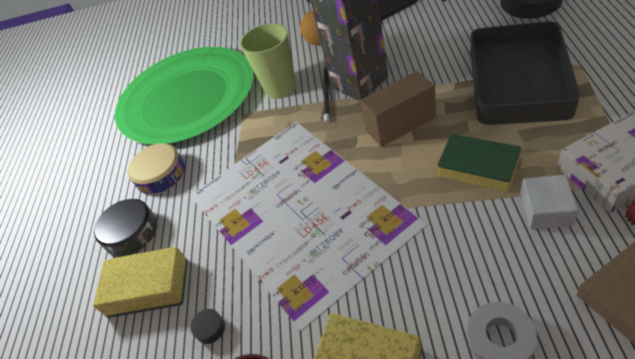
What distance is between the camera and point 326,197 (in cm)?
70.8

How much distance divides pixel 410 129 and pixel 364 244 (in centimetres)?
21.0

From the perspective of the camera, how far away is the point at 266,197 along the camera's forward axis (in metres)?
0.731

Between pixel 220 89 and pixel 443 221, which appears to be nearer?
pixel 443 221

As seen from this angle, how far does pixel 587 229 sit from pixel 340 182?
321 mm

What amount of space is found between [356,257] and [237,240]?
0.171m

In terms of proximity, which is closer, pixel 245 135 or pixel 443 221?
pixel 443 221

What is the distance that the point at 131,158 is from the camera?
856 millimetres

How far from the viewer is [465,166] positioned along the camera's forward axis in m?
0.657

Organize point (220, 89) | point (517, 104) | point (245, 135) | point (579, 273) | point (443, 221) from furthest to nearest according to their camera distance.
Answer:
point (220, 89)
point (245, 135)
point (517, 104)
point (443, 221)
point (579, 273)

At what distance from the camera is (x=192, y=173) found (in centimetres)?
79.9

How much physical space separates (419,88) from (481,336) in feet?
1.165

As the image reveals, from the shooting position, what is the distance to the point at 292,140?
797 millimetres

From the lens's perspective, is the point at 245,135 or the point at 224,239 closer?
the point at 224,239

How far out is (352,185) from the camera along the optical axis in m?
0.712

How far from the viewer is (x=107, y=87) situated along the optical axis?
1016 mm

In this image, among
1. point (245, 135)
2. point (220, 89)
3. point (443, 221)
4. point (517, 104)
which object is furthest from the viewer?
point (220, 89)

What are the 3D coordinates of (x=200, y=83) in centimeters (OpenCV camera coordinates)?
(-22.4, -18.4, 94.8)

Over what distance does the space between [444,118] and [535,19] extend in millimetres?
282

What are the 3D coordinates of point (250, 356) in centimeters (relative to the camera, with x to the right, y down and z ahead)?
(-6.7, 17.8, 49.8)

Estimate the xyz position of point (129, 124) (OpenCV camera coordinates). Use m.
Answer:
(-0.338, -0.099, 0.895)

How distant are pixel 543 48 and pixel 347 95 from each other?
0.327 meters

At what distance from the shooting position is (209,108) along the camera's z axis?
0.893 m
